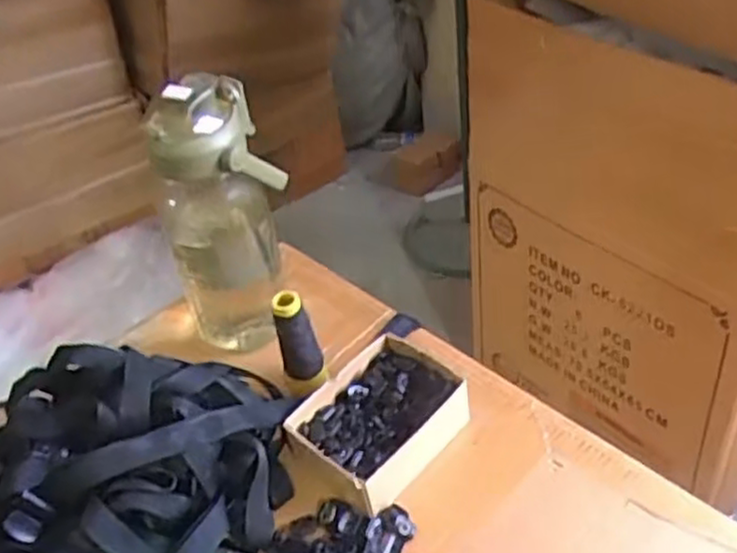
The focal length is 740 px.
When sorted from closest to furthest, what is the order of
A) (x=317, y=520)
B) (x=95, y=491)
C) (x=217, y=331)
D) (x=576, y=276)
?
(x=95, y=491) < (x=317, y=520) < (x=217, y=331) < (x=576, y=276)

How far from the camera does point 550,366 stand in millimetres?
1490

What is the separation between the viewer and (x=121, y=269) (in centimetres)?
184.2

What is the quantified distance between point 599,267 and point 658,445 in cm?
35.9

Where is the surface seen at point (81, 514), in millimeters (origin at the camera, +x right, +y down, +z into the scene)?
(-198, 165, 526)

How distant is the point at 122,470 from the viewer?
1.787ft

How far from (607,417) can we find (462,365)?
821 mm

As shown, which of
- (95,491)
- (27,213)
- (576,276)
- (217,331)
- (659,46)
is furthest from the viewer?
(27,213)

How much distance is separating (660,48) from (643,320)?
43.6 centimetres

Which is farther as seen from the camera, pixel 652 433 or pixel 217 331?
pixel 652 433

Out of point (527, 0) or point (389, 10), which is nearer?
point (527, 0)

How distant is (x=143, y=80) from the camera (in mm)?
1769

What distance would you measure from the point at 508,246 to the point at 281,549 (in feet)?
3.082

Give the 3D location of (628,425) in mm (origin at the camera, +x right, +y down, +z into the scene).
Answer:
(486, 277, 1364)

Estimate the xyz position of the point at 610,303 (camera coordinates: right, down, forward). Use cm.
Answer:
(41.7, 4.6, 126.1)

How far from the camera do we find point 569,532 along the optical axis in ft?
1.825

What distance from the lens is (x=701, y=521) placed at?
0.537 meters

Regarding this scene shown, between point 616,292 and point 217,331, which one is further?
point 616,292

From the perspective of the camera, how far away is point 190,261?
653mm

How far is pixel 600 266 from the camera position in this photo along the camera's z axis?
122.3 centimetres

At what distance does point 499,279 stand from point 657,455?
1.445 feet

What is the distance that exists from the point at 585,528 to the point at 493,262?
94.4cm

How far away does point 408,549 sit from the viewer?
0.557 m
